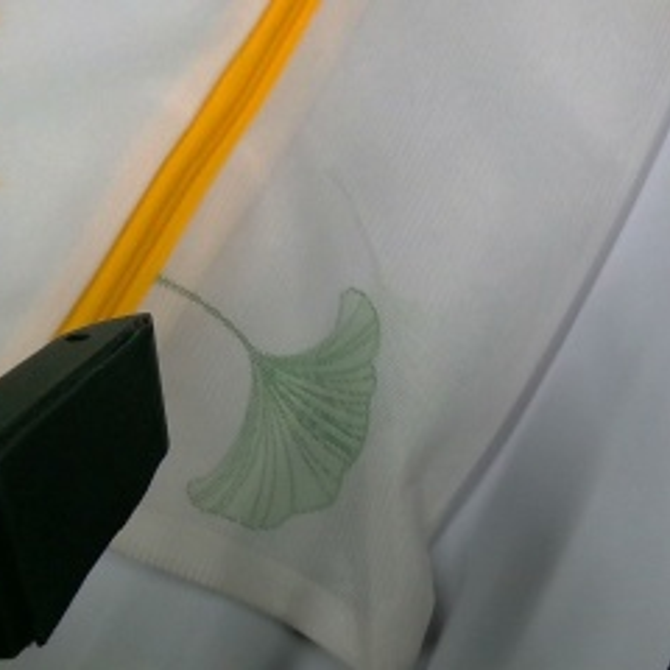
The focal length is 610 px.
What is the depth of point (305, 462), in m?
0.134
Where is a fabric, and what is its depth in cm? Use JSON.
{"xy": [361, 302], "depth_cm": 13.9}
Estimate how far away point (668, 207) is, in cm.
14.6
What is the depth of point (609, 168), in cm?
14.6
